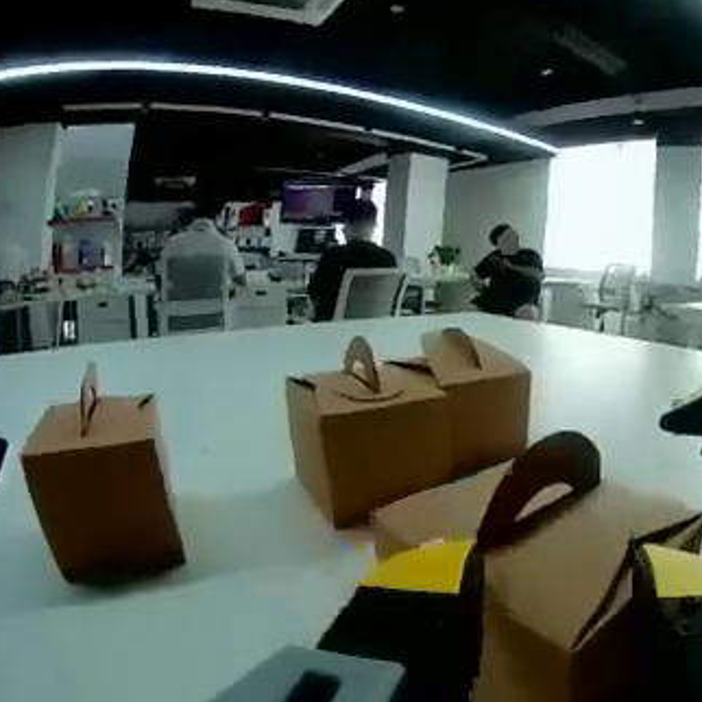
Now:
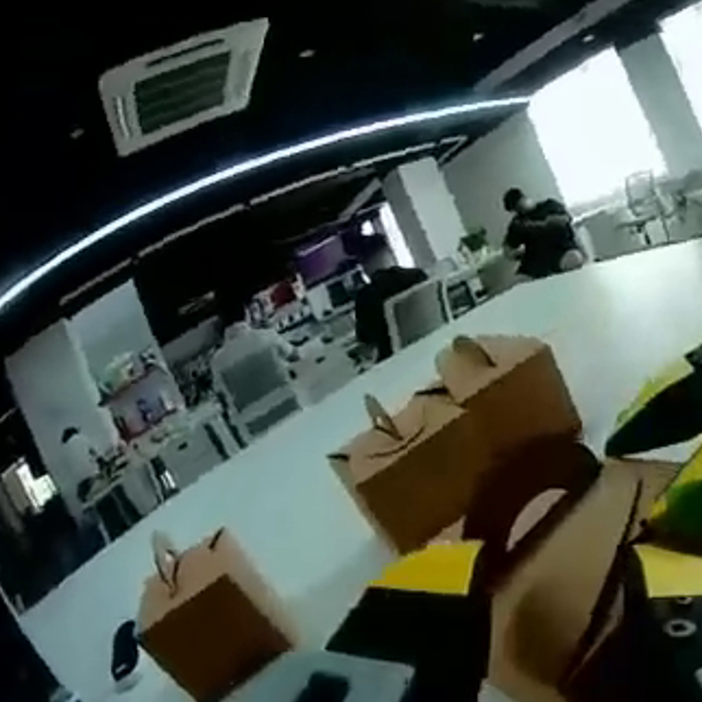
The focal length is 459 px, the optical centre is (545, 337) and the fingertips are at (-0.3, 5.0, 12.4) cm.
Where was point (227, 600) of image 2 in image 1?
[140, 468]
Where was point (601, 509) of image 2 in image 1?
[598, 517]
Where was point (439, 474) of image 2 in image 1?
[396, 446]
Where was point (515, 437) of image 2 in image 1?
[473, 443]
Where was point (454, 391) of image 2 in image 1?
[437, 373]
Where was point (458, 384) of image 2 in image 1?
[442, 369]
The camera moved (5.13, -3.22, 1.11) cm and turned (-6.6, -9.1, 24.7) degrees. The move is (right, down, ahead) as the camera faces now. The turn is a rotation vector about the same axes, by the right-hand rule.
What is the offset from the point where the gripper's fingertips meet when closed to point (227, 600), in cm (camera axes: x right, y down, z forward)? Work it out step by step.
In image 1: (140, 468)
Lens distortion: too large to triangulate
Depth by eye ≈ 19.7 cm
Right of the camera ≈ -19.7 cm
Down from the camera ≈ 16.2 cm
Offset = (right, down, depth) - fingertips = (-19.7, 16.2, 19.7) - (-0.3, 5.0, 12.4) = (-19.4, 11.2, 7.3) cm
Between the fingers? no
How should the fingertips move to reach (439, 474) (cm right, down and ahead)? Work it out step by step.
In image 1: (396, 446)
Lens distortion: small
Without the rotation = (396, 446) rotated by (6.6, 9.1, -24.7) degrees = (518, 425)
Parallax in x = 518 - 439 = 79 px
Pixels from centre = 518 - 545 = -27 px
Depth = (focal length × move right - pixels from centre × move ahead) / parallax = (459 × 5.13 - (-27) × 1.11) / 79 = (2354.67 - (-29.97)) / 79 = 2384.64 / 79 = 30.2 cm
Right of the camera ≈ -7.3 cm
Down from the camera ≈ 9.4 cm
Offset = (right, down, depth) - fingertips = (-7.3, 9.4, 30.2) - (-0.3, 5.0, 12.4) = (-7.0, 4.4, 17.8) cm
Between the fingers? no
